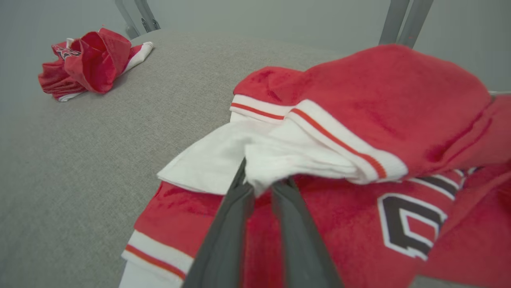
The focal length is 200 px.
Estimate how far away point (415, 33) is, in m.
0.421
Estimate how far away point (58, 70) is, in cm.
25.2
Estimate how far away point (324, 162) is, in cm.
8.7
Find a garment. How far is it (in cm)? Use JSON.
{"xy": [98, 56], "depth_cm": 25.9}
